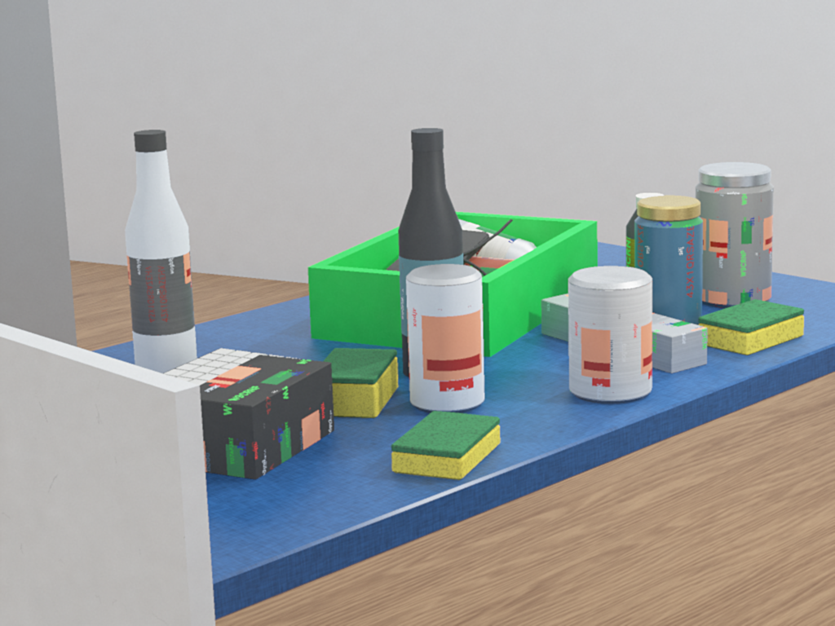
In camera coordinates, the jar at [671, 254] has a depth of 5.6 feet.
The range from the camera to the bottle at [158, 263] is 5.4 feet.
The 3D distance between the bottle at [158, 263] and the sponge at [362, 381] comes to 0.8 feet.
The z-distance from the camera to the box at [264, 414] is 4.6 feet.
